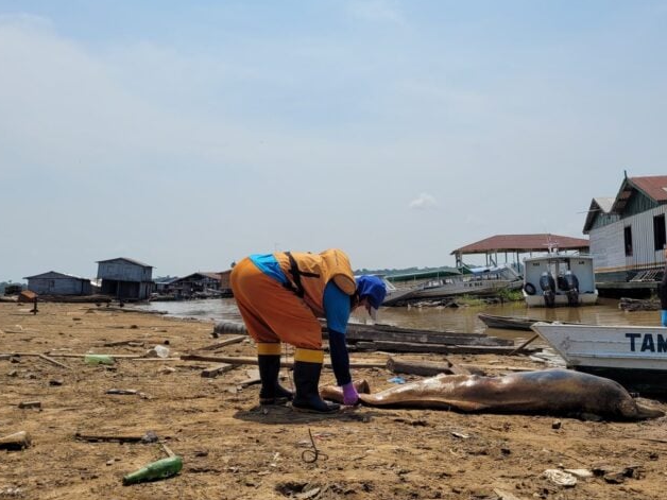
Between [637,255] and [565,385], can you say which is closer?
[565,385]

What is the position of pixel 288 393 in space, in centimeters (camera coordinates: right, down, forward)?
(-44, 140, 640)

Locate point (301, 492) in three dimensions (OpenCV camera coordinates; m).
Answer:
(-0.18, 1.35, 3.66)

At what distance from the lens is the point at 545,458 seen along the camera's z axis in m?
4.48

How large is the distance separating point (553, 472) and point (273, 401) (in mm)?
2947

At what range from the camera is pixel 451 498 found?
360 centimetres

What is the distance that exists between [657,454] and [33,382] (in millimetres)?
6402

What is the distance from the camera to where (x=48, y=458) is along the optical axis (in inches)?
167

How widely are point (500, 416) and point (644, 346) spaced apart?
3.02 m

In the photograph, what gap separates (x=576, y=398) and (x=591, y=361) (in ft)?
7.17

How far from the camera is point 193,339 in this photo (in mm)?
14583

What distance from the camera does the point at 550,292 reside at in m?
28.8

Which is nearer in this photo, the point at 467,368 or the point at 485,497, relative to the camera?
the point at 485,497

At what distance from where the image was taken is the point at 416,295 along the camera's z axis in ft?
125

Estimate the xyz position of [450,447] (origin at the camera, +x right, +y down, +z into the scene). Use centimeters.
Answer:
(85, 142, 468)

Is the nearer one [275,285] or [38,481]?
[38,481]

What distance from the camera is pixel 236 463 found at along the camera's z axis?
4.13m

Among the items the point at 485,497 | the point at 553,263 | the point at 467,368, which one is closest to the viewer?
the point at 485,497

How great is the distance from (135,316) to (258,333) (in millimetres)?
23006

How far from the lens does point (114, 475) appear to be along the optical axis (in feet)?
12.8

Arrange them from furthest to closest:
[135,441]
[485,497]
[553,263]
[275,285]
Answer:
[553,263] → [275,285] → [135,441] → [485,497]

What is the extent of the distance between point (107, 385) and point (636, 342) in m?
6.34

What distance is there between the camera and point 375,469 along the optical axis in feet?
13.3
